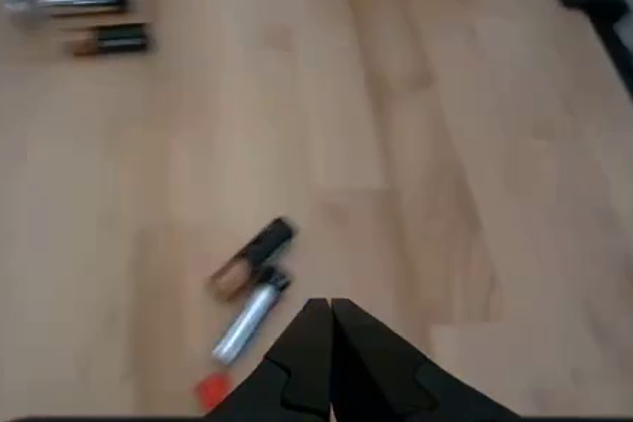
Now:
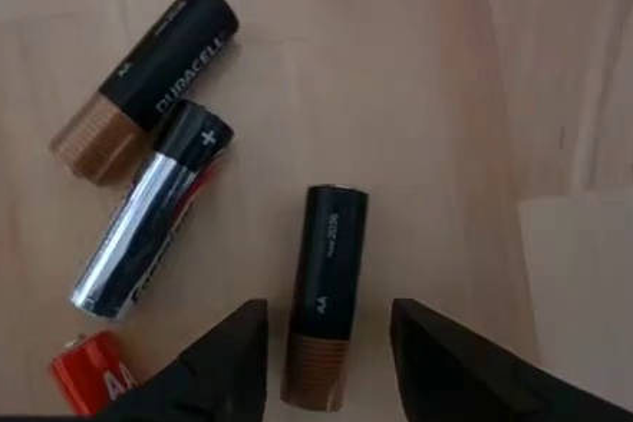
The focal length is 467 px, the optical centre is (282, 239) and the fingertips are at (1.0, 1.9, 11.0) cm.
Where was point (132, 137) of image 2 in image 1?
[245, 280]
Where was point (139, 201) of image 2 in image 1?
[258, 307]
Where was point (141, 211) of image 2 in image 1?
[258, 312]
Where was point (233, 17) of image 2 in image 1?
[293, 232]
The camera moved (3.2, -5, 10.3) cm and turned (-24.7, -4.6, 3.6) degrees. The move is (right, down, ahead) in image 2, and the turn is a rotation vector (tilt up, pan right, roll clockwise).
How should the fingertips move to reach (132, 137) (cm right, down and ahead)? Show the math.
In image 1: (245, 280)
Lens distortion: small
Corrected for the turn = (245, 280) rotated by (24.7, 4.6, -3.6) degrees = (278, 73)
Parallax in x = 278 - 132 = 146 px
Pixels from centre = 278 - 282 = -4 px
Depth = (focal length * move right - pixels from centre * move ahead) / parallax = (467 * 3.2 - (-4) * 10.3) / 146 = (1494.4 - (-41.2)) / 146 = 1535.6 / 146 = 10.5 cm
Right of the camera = (x - centre x) * depth / focal length = (132 - 282) * 10.5 / 467 = -3.4 cm
Down from the camera = (y - centre y) * depth / focal length = (137 - 239) * 10.5 / 467 = -2.3 cm
From the fingertips = (right, down, depth) - fingertips = (-3.4, -2.3, 10.5) - (1.0, 1.9, 11.0) = (-4.4, -4.2, -0.5) cm
If I closed now, would that point be between the fingertips? no
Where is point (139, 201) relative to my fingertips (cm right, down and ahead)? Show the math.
In image 1: (258, 307)
Lens distortion: small
Corrected for the turn = (258, 307) rotated by (24.7, 4.6, -3.6) degrees = (294, 102)
Parallax in x = 294 - 139 = 155 px
Pixels from centre = 294 - 282 = 12 px
Depth = (focal length * move right - pixels from centre * move ahead) / parallax = (467 * 3.2 - 12 * 10.3) / 155 = (1494.4 - 123.6) / 155 = 1370.8 / 155 = 8.8 cm
Right of the camera = (x - centre x) * depth / focal length = (139 - 282) * 8.8 / 467 = -2.7 cm
Down from the camera = (y - centre y) * depth / focal length = (201 - 239) * 8.8 / 467 = -0.7 cm
From the fingertips = (right, down, depth) - fingertips = (-2.7, -0.7, 8.8) - (1.0, 1.9, 11.0) = (-3.7, -2.6, -2.2) cm
If I closed now, would that point be between the fingertips? no
